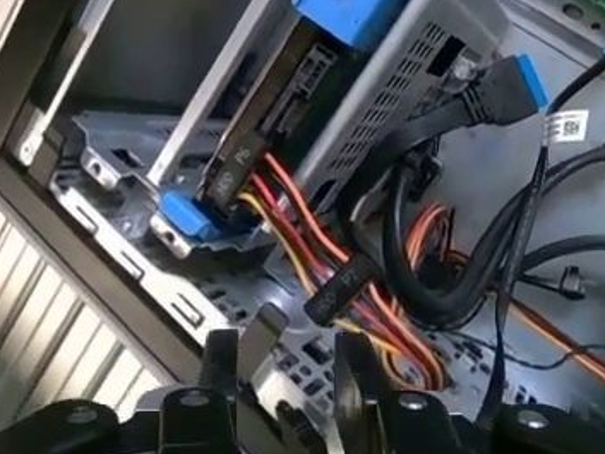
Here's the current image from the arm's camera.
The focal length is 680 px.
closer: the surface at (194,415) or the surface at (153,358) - the surface at (194,415)
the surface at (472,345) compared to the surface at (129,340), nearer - the surface at (129,340)
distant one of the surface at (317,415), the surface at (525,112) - the surface at (525,112)
